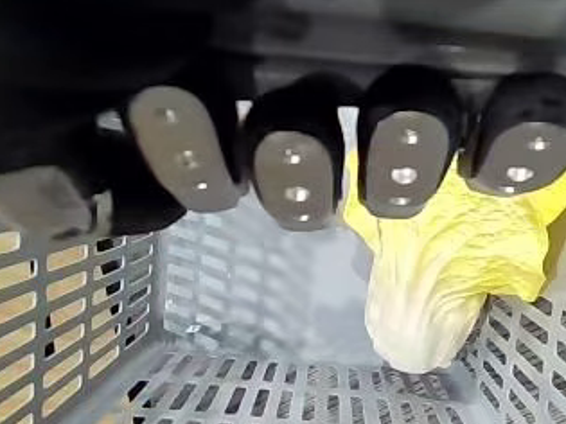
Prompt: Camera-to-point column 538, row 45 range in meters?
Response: 0.066 m.

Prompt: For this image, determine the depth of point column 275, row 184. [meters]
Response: 0.088 m.

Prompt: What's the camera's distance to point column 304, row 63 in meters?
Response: 0.076 m.

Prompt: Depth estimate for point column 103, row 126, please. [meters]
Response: 0.090 m.

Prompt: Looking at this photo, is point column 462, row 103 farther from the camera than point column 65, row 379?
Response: No.

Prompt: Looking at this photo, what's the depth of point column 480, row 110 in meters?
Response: 0.080 m.

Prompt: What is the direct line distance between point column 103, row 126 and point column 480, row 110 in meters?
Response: 0.060 m.

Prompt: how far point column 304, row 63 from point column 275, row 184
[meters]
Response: 0.021 m.

